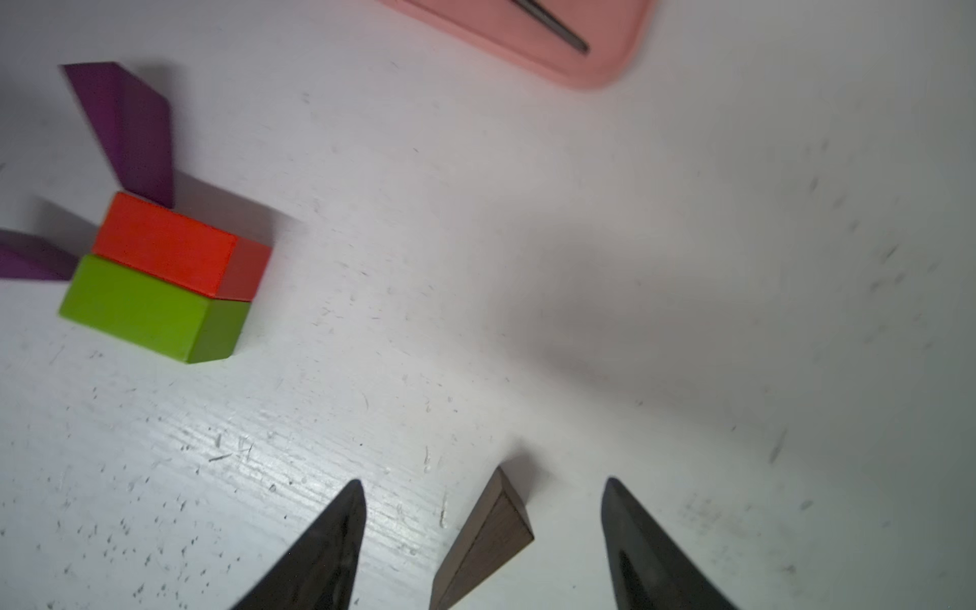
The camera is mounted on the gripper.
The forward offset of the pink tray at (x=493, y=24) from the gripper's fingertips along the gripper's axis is 18.3 cm.
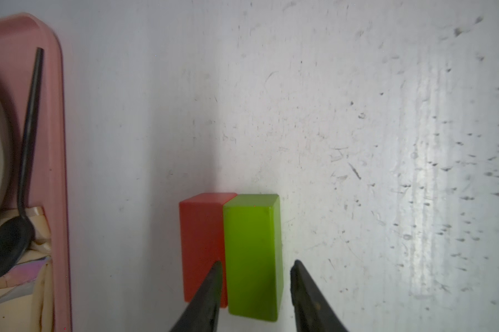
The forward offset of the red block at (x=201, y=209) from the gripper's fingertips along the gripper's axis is 2.5 cm.
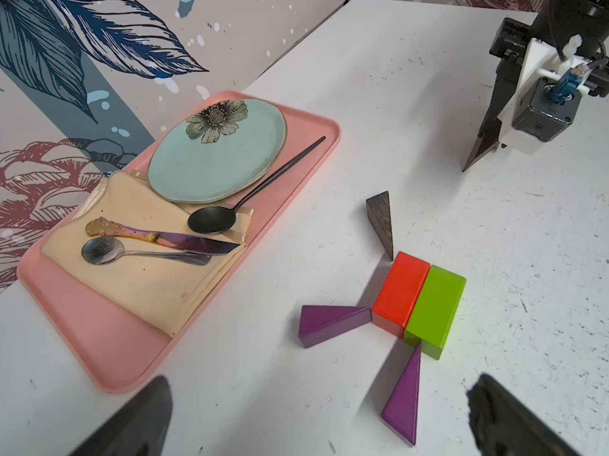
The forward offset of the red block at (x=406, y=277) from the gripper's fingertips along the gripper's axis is 15.3 cm.
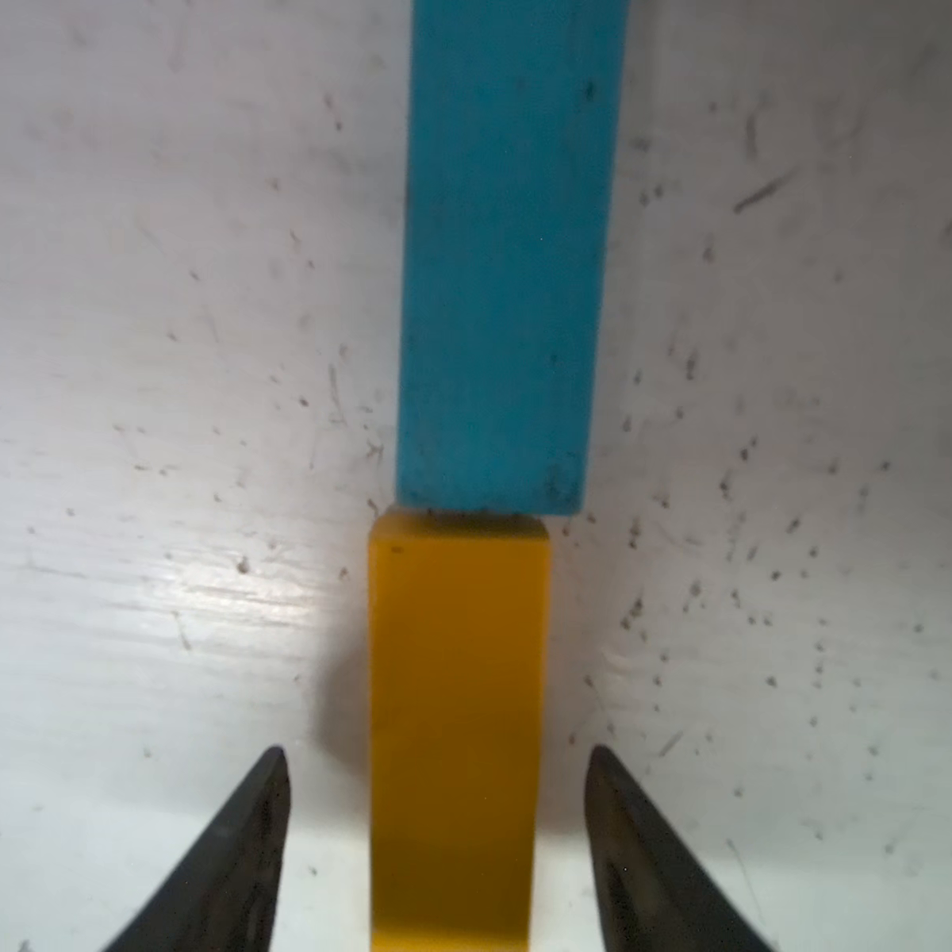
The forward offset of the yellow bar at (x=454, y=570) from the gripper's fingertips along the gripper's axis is 0.7 cm.
